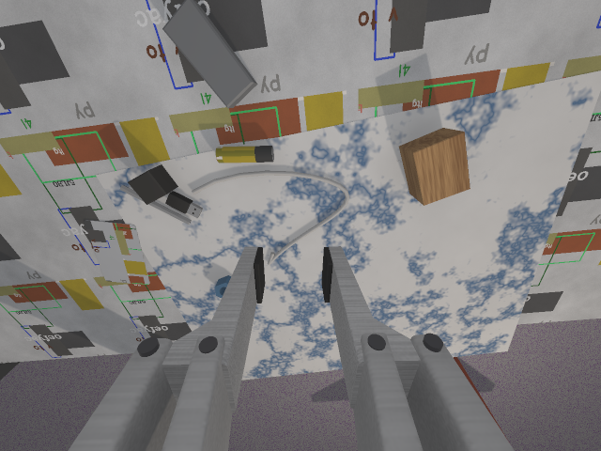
is the plug at pixel (183, 204) more distant from the lens than the card at pixel (118, 252)
Reply YES or NO. -> NO.
So how far away from us is pixel (63, 226) in this picture in mm? Roughly is fine. -> 255 mm.
If I'm looking through this camera, how far away is pixel (208, 1) in mm? Roughly is fine. -> 167 mm.
What distance separates the cube at pixel (153, 184) from the camera in mm? Roughly is fine. -> 206 mm.
How far away from the viewer does pixel (516, 86) sit in mm? Roughly is fine. -> 191 mm.
The battery at pixel (245, 154) is less than 370 mm from camera, true? Reply YES or NO. -> YES.
From the camera, how far is pixel (5, 147) in mm? Roughly is fine. -> 216 mm.
Which of the block at pixel (436, 165) and pixel (534, 353) is the camera farther from? -> Pixel (534, 353).
